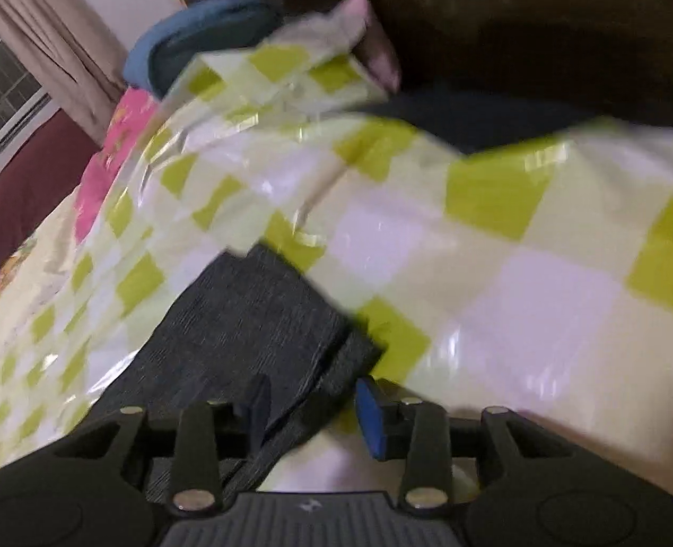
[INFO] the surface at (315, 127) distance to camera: 29.4 cm
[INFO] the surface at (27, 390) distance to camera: 37.2 cm
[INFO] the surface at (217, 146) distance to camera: 36.8 cm
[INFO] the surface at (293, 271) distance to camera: 23.2 cm
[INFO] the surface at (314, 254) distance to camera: 23.3 cm
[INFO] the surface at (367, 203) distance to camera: 22.9 cm
